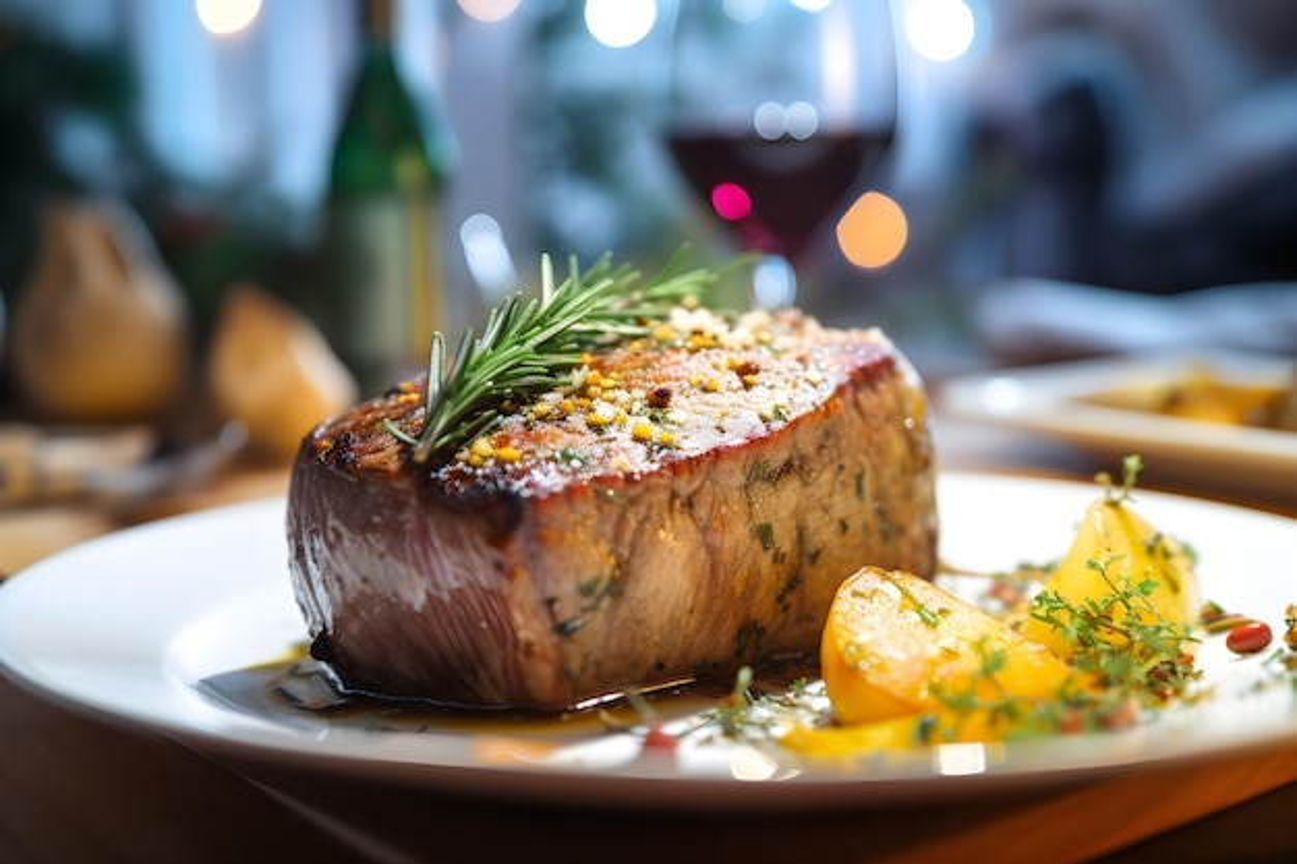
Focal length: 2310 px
What's the straight distance from the red wine in glass at column 775, row 181 over to the rosemary sprig at column 539, row 344? Reply in plain English.
Answer:
The distance separating the red wine in glass at column 775, row 181 and the rosemary sprig at column 539, row 344 is roughly 21.8 cm.
For this image, determine the depth of the yellow potato piece at column 927, row 655. Reply in plain English.
Answer:
The camera depth at the yellow potato piece at column 927, row 655 is 42.7 cm.
Tell me if the rosemary sprig at column 539, row 344 would slide into a 4.8 cm opening without touching the sides. True or false?
Answer:
True
